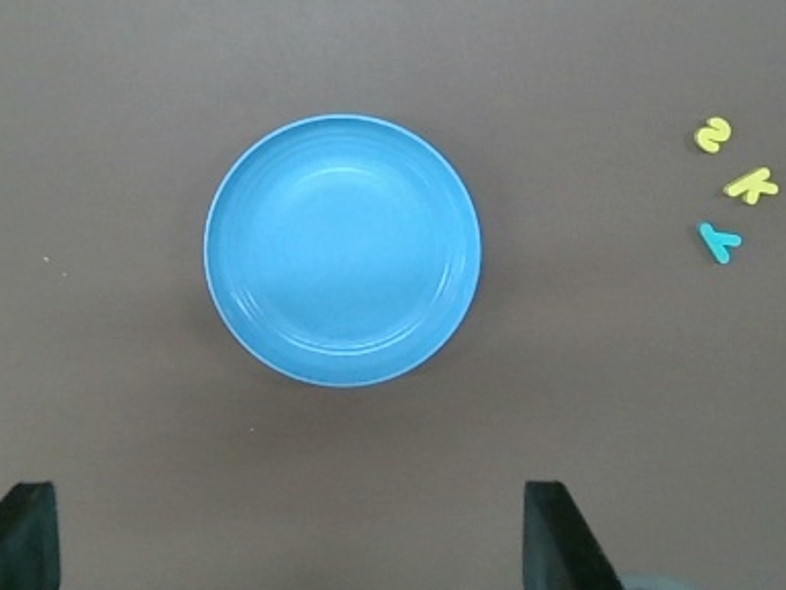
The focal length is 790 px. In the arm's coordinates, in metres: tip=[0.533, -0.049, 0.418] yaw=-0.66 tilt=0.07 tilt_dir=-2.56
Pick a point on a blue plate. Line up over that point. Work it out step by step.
Blue plate: pixel (344, 241)
Going straight down, the gripper lands at: (341, 199)
Error right in the image: about 0.002 m
Error up in the image: about -0.032 m
Image right, in the arm's axes = (cos(yaw), sin(yaw)) = (cos(-0.66), sin(-0.66)) = (0.790, -0.613)
Image up, in the arm's axes = (-sin(yaw), cos(yaw)) = (0.613, 0.790)
Move = error right * image right + error up * image up = 0.002 * (0.790, -0.613) + (-0.032) * (0.613, 0.790) = (-0.018, -0.027) m
Goal = tip + move = (0.533, -0.049) + (-0.018, -0.027) = (0.515, -0.076) m
Distance to move = sqrt((-0.018)^2 + (-0.027)^2) = 0.032 m
Lined up already (within 0.02 m)? 0.032 >= 0.02, so no
